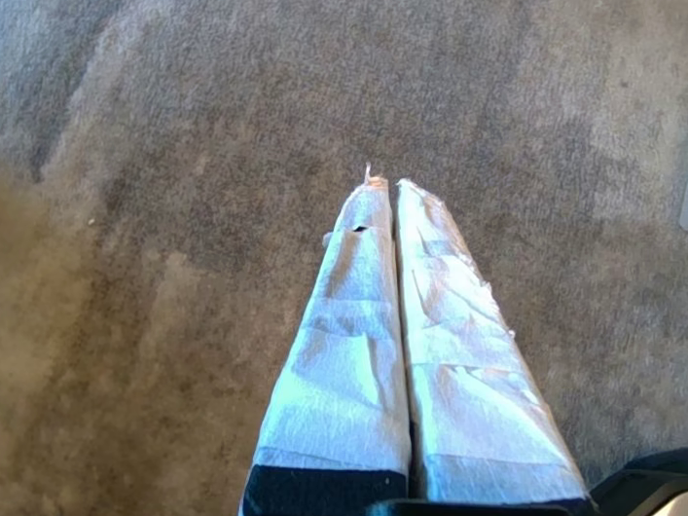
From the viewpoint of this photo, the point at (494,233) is 0.673m away.
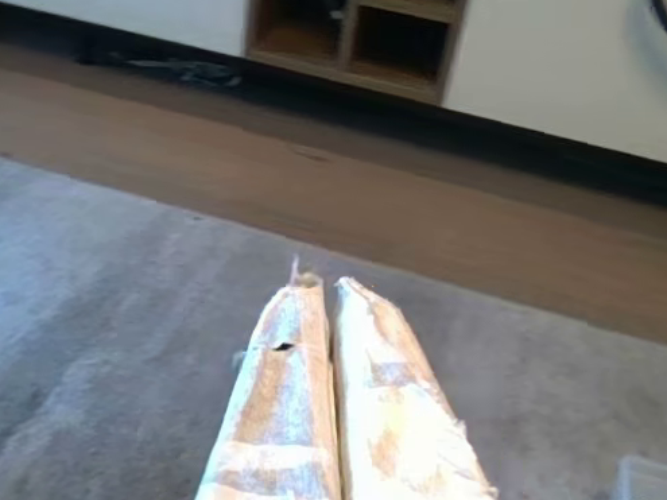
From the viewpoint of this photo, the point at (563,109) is 1.548m away.
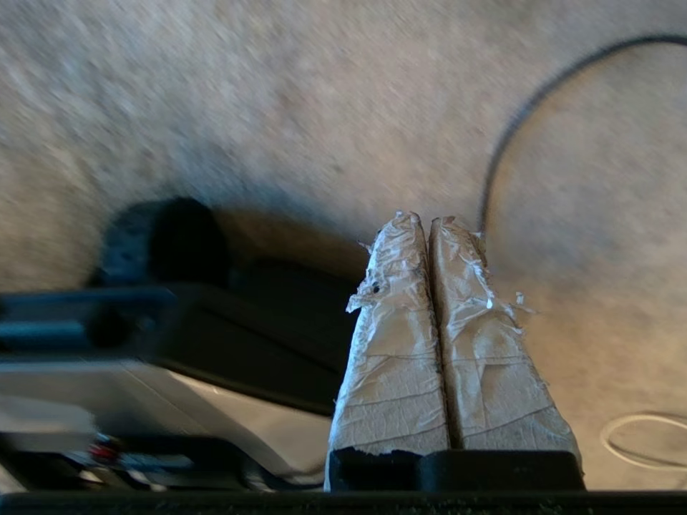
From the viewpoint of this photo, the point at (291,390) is 0.350m away.
